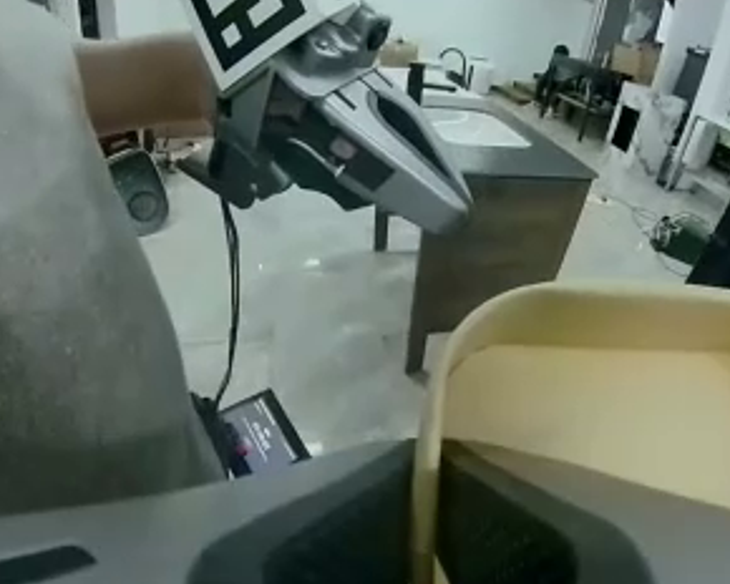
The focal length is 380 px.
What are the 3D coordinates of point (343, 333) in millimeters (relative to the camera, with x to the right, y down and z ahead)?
(-84, 162, 1496)

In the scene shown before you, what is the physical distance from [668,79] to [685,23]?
1.908 ft

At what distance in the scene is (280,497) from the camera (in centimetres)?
7.7

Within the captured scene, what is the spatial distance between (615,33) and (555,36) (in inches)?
34.65

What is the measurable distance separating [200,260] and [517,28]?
15.177 ft

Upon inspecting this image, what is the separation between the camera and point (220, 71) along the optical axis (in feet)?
0.529

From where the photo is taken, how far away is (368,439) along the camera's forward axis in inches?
46.38

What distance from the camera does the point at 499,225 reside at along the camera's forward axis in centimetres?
96.1

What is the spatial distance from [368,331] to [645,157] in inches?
127.54

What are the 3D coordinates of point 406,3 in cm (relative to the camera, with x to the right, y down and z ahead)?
(37.9, -344.3, 379.8)

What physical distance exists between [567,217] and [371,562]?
1095 mm

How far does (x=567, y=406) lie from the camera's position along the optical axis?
0.421 feet

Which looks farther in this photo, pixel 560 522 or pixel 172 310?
pixel 172 310

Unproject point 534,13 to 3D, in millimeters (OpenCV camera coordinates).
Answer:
(2046, -3529, 3733)

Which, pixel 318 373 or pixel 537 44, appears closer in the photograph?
pixel 318 373

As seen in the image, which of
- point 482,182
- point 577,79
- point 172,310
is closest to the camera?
point 482,182

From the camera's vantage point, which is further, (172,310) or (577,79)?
(577,79)

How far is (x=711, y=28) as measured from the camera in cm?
213.7

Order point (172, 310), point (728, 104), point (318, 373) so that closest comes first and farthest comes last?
point (318, 373) < point (172, 310) < point (728, 104)

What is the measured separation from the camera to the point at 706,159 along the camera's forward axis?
242.4cm

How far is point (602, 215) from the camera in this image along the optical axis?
2.333 meters

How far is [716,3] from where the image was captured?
1.986m

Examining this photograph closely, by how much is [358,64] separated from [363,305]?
142.5 centimetres
